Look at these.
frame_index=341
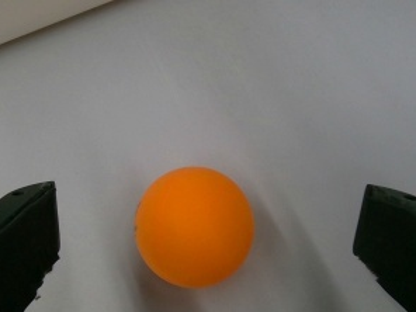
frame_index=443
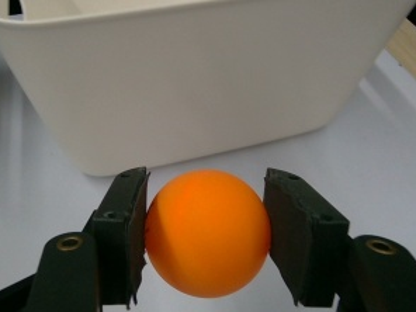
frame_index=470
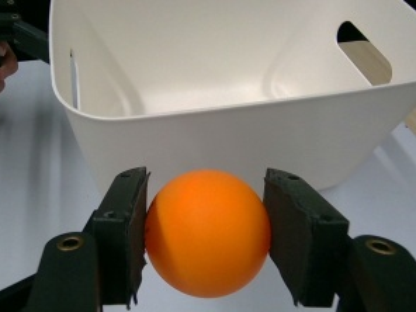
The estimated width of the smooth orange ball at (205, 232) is 38 millimeters.
